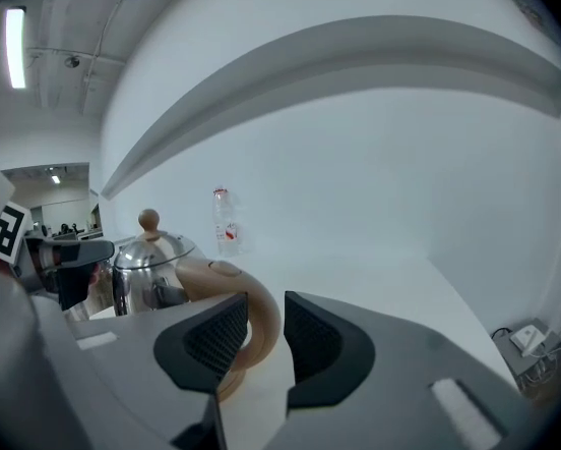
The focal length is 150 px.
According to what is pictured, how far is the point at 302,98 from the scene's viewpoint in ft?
1.450

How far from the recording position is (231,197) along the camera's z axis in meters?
0.649

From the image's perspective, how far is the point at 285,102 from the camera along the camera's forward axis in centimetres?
46.7

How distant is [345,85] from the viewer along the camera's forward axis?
1.241 feet

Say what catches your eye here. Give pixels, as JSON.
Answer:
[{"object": "handle", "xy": [241, 288]}]

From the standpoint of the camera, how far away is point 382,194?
0.424 meters

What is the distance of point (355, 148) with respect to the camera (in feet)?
1.393

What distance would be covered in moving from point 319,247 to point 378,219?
218 mm

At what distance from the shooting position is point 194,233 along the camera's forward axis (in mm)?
805

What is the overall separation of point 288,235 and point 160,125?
89.8 centimetres

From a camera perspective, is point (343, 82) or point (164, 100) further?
point (164, 100)

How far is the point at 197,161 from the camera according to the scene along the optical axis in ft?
2.259

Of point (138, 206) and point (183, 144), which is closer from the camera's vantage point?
point (183, 144)

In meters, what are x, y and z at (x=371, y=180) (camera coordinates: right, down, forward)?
(0.281, -0.133, 0.428)

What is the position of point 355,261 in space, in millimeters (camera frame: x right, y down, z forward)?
(252, 122, 491)

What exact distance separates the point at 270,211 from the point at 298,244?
16.4 centimetres

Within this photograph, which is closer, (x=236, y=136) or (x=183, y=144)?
(x=236, y=136)

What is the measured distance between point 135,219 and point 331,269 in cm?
183.9
